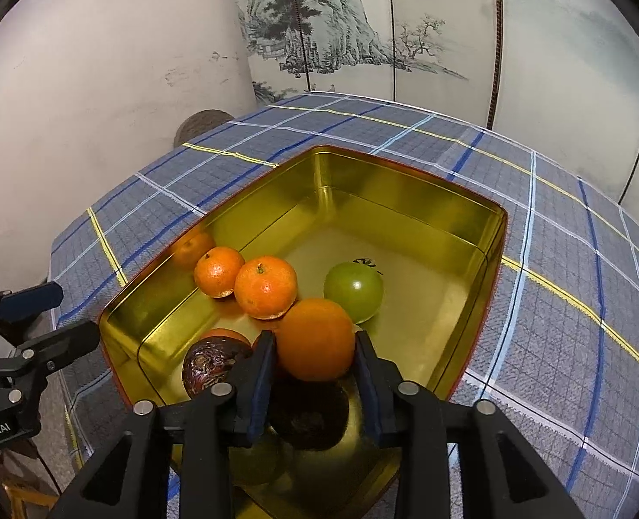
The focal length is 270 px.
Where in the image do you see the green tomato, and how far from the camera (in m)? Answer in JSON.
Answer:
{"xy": [354, 290], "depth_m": 0.142}

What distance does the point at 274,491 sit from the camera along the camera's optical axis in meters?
0.096

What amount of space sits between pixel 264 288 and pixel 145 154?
5.148ft

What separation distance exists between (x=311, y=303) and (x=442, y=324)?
0.322 feet

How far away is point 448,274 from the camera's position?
0.181 metres

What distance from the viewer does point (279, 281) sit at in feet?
0.507

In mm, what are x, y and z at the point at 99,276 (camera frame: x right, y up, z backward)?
(-239, -16, -216)

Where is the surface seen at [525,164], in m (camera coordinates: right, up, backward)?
(0.319, 0.149, -0.300)

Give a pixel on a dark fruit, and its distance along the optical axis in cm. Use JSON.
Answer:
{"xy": [308, 413], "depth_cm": 10.6}

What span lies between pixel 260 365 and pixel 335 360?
28 millimetres

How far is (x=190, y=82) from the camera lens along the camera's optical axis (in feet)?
3.940

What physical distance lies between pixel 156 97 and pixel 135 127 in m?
0.209

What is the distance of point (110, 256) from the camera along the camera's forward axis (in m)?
0.236

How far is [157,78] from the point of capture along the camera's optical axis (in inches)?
40.54

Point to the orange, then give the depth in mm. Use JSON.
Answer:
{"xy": [316, 338], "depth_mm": 95}

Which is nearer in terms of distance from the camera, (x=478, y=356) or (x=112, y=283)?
(x=478, y=356)

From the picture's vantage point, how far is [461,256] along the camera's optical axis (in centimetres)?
19.0

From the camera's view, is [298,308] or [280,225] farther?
[280,225]

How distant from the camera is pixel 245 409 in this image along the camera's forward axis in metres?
0.068

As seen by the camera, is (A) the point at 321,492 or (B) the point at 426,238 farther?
(B) the point at 426,238
